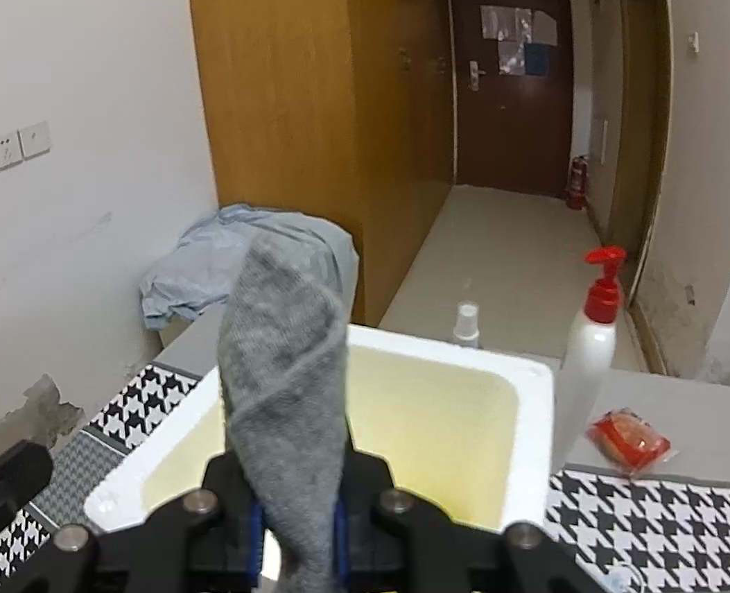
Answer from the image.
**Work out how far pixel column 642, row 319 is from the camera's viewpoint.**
Approximately 1703 mm.

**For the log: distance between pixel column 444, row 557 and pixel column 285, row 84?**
Approximately 1425 mm.

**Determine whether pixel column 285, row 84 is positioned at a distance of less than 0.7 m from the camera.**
No.

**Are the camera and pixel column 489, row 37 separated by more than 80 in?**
Yes.

